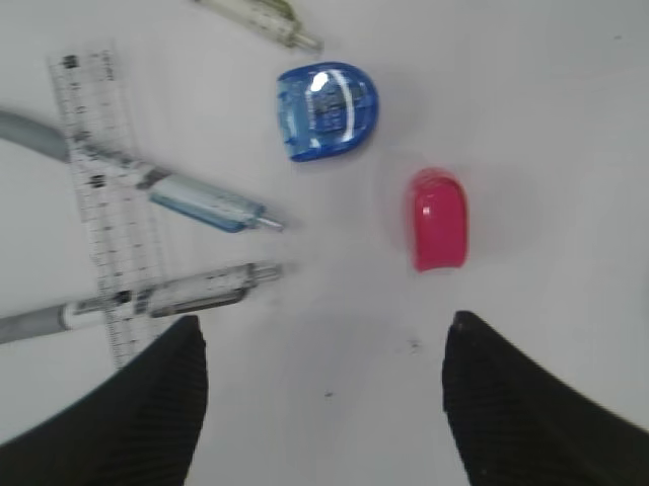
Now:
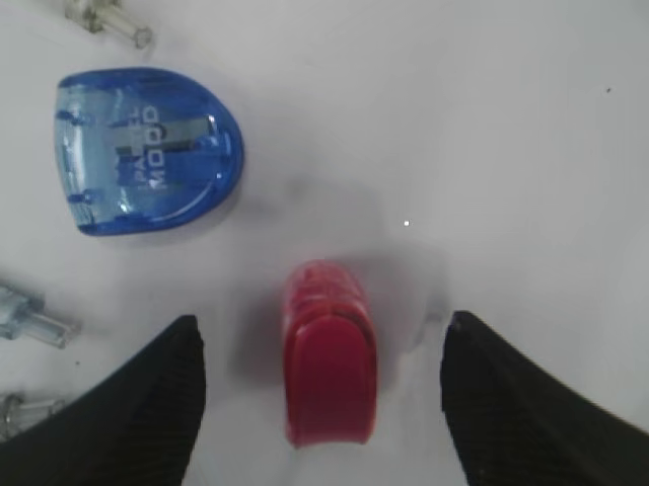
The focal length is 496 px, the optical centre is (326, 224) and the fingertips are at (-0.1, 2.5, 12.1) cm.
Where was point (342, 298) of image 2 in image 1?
[446, 176]
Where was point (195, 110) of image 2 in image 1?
[353, 83]
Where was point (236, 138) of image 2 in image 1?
[377, 96]
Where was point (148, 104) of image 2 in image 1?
[329, 83]
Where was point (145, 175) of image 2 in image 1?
[329, 122]
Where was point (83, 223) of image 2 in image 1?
[293, 155]
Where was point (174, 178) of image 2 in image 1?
[344, 122]
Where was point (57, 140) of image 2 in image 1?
[277, 109]
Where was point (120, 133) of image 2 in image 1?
[314, 101]
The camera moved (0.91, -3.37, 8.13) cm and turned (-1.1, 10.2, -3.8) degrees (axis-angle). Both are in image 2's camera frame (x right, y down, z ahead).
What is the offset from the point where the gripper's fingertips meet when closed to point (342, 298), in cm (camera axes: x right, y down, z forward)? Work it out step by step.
Match in image 1: (446, 176)
Lens distortion: small
Corrected for the turn = (446, 176) rotated by (1.1, -10.2, 3.8) degrees = (359, 173)
Parallax in y = 173 - 298 = -125 px
Pixels from centre = 173 - 224 = -51 px
Depth = (focal length * move down - pixels from centre * move ahead) / parallax = (496 * (-3.37) - (-51) * 8.13) / (-125) = (-1671.52 - (-414.63)) / (-125) = -1256.89 / (-125) = 10.1 cm
Right of the camera = (x - centre x) * depth / focal length = (342 - 326) * 10.1 / 496 = 0.3 cm
Down from the camera = (y - centre y) * depth / focal length = (298 - 224) * 10.1 / 496 = 1.5 cm
From the fingertips = (right, down, depth) - fingertips = (0.3, 1.5, 10.1) - (-0.1, 2.5, 12.1) = (0.4, -1.0, -2.0) cm
Is that point where the fingertips would close? maybe
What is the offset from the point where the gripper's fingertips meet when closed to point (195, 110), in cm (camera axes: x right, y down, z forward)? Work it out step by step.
Match in image 1: (353, 83)
Lens distortion: small
Corrected for the turn = (353, 83) rotated by (1.1, -10.2, 3.8) degrees = (274, 71)
Parallax in x = 274 - 195 = 79 px
Pixels from centre = 274 - 326 = -52 px
Depth = (focal length * move right - pixels from centre * move ahead) / parallax = (496 * 0.91 - (-52) * 8.13) / 79 = (451.36 - (-422.76)) / 79 = 874.12 / 79 = 11.1 cm
Right of the camera = (x - centre x) * depth / focal length = (195 - 326) * 11.1 / 496 = -2.9 cm
Down from the camera = (y - centre y) * depth / focal length = (110 - 224) * 11.1 / 496 = -2.6 cm
From the fingertips = (right, down, depth) - fingertips = (-2.9, -2.6, 11.1) - (-0.1, 2.5, 12.1) = (-2.8, -5.1, -1.0) cm
Is that point where the fingertips would close? no
